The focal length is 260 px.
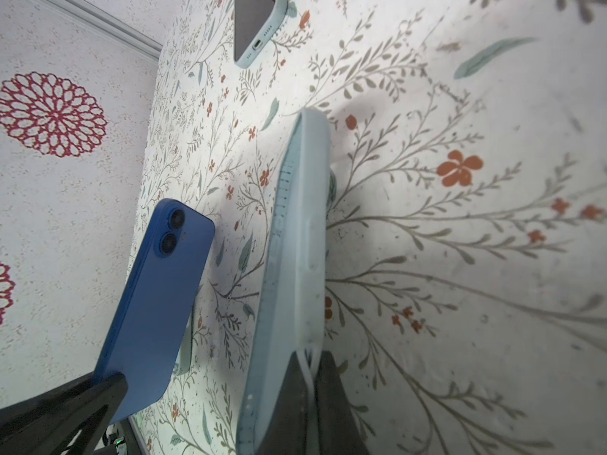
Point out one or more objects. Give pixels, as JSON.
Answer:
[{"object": "soft-looking pale blue phone case", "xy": [297, 243]}]

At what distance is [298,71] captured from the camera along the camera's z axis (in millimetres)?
179

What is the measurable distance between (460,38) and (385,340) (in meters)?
0.119

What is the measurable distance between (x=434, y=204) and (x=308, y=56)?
136 millimetres

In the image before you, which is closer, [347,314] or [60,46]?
[347,314]

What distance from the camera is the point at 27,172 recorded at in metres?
0.538

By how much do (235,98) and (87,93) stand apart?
584mm

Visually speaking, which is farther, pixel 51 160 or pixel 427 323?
pixel 51 160

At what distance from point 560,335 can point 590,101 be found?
0.062m

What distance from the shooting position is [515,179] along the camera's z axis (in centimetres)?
7.9

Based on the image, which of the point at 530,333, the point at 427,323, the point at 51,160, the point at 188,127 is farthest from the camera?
the point at 51,160

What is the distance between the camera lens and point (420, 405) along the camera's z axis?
0.093 metres

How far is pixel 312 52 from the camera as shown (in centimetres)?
17.0

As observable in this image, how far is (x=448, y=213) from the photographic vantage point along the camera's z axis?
0.306ft

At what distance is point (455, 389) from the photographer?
0.280 feet

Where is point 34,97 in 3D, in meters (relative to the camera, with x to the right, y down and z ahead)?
(-0.564, -0.257, 0.552)

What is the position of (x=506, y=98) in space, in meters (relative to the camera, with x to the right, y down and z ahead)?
(0.070, -0.042, 0.083)

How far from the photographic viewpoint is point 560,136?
0.072 meters
